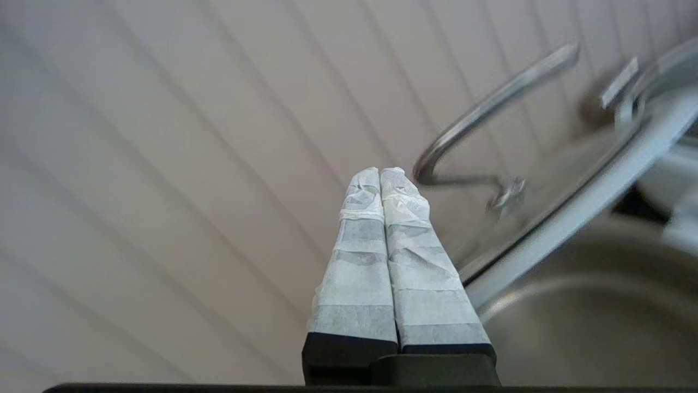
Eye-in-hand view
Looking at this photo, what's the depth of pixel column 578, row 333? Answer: Around 41 cm.
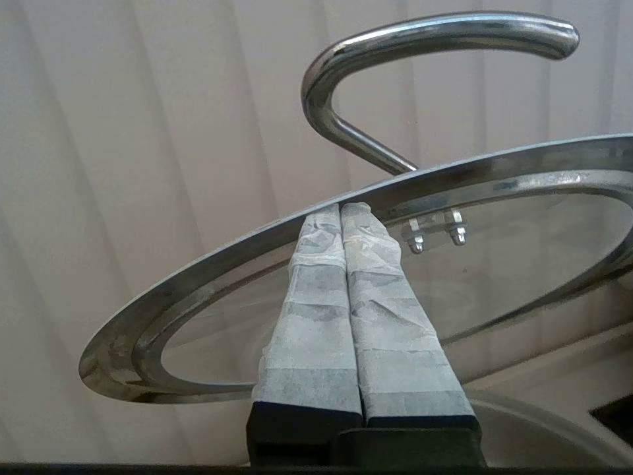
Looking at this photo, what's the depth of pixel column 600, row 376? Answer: Around 49 cm.
